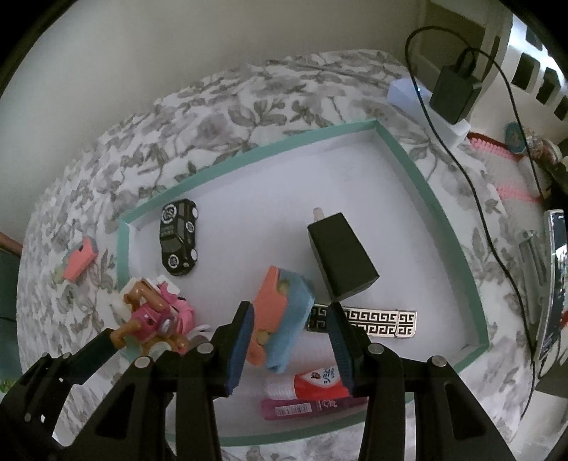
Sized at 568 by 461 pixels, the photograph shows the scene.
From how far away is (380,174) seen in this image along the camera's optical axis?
0.614 ft

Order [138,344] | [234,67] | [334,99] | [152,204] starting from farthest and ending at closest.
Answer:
[234,67], [334,99], [152,204], [138,344]

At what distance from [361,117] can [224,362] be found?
270 millimetres

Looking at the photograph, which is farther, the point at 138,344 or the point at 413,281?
the point at 413,281

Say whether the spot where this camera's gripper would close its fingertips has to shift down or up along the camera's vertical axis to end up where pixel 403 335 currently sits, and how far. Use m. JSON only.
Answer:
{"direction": "down", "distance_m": 0.024}

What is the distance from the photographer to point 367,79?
24.2 centimetres

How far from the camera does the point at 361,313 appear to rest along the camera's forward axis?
0.466 ft

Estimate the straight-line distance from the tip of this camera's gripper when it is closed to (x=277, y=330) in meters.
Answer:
0.02

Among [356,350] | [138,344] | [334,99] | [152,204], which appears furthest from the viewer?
[334,99]

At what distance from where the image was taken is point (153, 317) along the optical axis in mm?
121

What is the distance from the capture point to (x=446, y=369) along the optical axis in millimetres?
56

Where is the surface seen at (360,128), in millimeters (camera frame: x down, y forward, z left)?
(-119, 183, -72)

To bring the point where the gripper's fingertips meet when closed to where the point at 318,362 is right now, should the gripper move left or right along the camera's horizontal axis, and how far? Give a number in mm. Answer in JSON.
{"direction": "right", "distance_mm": 23}

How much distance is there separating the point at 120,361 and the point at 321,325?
231 mm

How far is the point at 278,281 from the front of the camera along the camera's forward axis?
153 millimetres

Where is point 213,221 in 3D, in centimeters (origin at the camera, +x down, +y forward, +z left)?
(-2.7, 19.7, 7.0)

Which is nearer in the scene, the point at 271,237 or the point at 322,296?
the point at 322,296

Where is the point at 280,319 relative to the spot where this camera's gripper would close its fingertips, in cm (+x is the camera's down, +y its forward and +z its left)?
(1.1, 1.4, 0.6)

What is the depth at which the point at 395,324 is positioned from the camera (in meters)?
0.14

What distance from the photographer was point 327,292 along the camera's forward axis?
164mm

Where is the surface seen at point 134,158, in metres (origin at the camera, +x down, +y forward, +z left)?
(-0.145, 0.262, 0.243)

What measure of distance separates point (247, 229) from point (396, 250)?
0.420 ft

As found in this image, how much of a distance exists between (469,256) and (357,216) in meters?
0.12

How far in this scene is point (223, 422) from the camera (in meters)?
0.14

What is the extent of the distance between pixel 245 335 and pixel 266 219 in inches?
4.47

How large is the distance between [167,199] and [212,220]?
5.6cm

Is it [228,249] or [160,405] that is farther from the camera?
[228,249]
